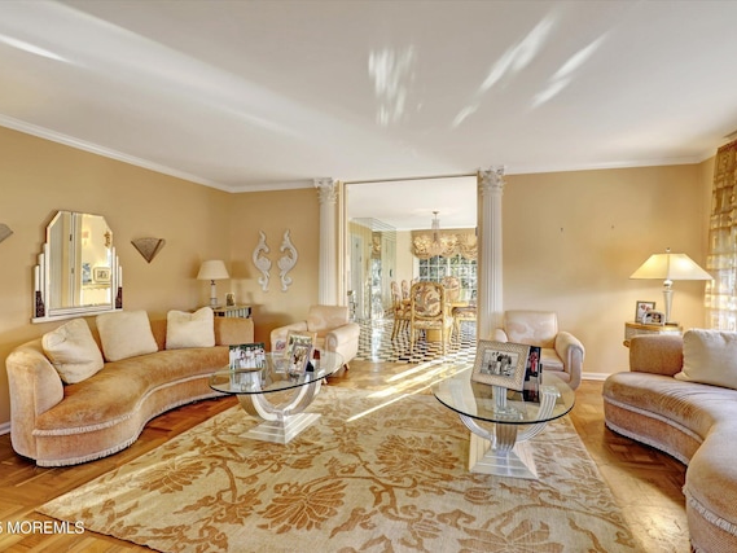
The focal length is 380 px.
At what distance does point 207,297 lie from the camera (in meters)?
5.25

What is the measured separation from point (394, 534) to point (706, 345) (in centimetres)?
258

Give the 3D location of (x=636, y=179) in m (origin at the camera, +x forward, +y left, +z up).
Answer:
(4.25, -3.03, 1.10)

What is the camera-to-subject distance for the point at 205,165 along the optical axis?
4402mm

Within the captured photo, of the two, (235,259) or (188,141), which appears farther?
(235,259)

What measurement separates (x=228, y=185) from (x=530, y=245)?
4.20 m

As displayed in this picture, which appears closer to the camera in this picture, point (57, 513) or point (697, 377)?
point (57, 513)

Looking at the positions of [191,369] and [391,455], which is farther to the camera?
[191,369]

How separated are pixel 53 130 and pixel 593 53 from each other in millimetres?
4144

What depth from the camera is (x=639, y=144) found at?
12.0 ft

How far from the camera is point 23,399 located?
242 centimetres

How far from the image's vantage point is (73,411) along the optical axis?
2427 mm

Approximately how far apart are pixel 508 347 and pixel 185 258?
410 centimetres

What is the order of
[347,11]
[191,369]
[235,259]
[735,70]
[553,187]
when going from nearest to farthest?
1. [347,11]
2. [735,70]
3. [191,369]
4. [553,187]
5. [235,259]

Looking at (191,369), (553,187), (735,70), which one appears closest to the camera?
(735,70)

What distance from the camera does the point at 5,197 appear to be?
300 cm

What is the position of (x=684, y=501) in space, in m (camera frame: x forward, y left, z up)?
(2.05, -1.72, -1.23)

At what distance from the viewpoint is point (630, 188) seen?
4.27 metres

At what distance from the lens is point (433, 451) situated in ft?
8.46

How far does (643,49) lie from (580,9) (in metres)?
0.62

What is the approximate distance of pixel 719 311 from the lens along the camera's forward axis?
3506mm

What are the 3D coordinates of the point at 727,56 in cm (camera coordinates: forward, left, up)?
(215, -206, 126)

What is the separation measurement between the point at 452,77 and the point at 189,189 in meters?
3.81
